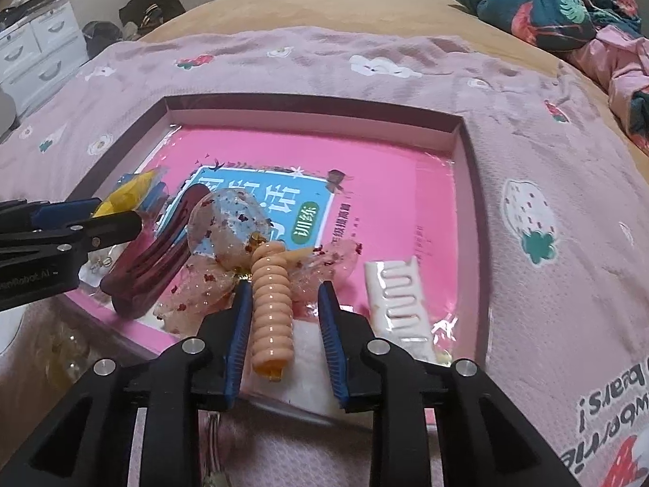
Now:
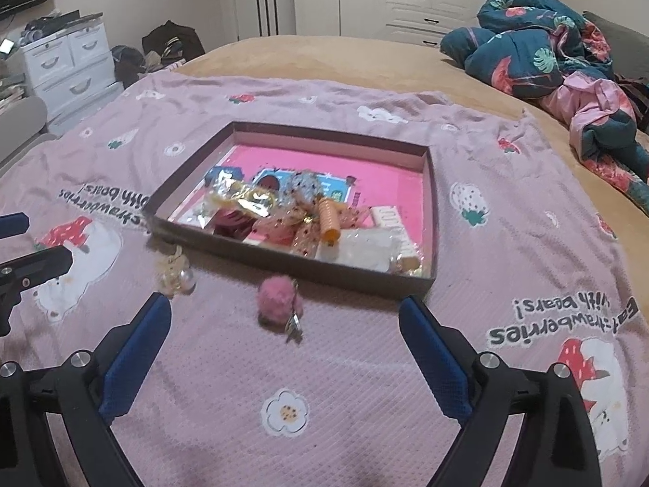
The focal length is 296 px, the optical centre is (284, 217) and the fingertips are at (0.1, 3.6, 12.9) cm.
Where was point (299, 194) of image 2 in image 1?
[220, 241]
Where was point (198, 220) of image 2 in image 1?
[95, 272]
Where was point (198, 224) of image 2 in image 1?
[93, 282]
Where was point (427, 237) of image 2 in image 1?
[472, 303]
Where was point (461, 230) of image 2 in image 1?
[521, 277]
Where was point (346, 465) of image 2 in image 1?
out of view
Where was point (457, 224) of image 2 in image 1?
[515, 267]
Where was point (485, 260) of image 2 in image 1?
[552, 335]
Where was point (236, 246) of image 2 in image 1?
[120, 343]
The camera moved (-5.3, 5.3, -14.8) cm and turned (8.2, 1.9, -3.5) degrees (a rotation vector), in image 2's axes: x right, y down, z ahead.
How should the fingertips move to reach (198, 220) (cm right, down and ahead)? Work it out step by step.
Match in image 1: (95, 272)
Lens distortion: too large to triangulate
Estimated depth: about 31.8 cm
Right of the camera: about -9.6 cm
Down from the camera: about 0.4 cm
Offset = (right, down, depth) - fingertips = (-9.6, 0.4, 31.8) - (0.1, 3.6, 12.9) = (-9.7, -3.2, 18.9) cm
Between the fingers? no
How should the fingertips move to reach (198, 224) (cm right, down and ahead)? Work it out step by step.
Match in image 1: (93, 282)
Lens distortion: too large to triangulate
Estimated depth: about 31.1 cm
Right of the camera: about -9.3 cm
Down from the camera: about 0.8 cm
Offset = (right, down, depth) - fingertips = (-9.3, 0.8, 31.1) - (0.1, 3.6, 12.9) = (-9.4, -2.8, 18.2) cm
Between the fingers? no
